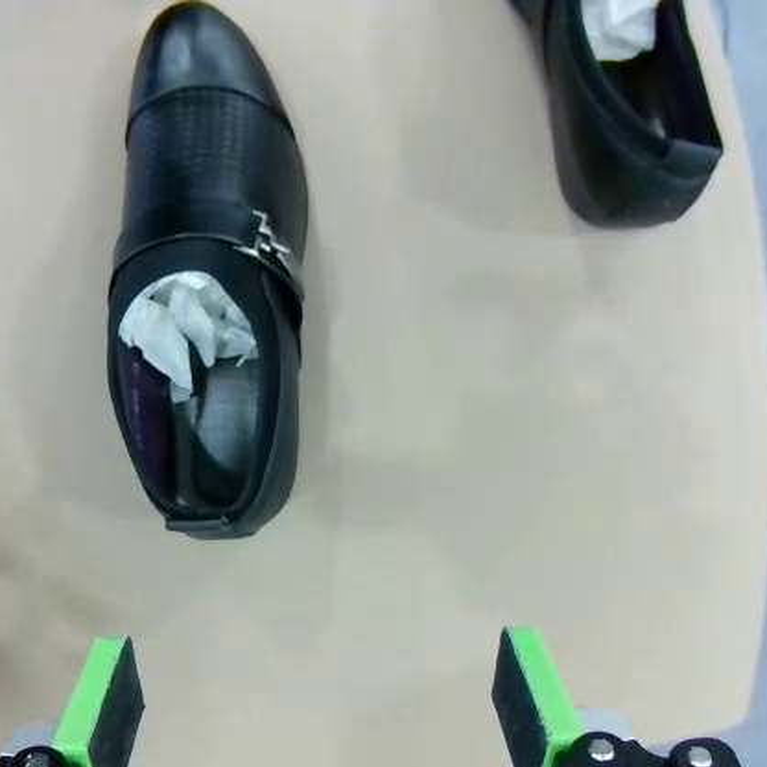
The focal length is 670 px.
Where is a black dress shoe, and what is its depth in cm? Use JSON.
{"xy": [216, 203], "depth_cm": 26.1}
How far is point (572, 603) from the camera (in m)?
0.353
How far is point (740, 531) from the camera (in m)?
0.340
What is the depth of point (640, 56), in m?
0.265
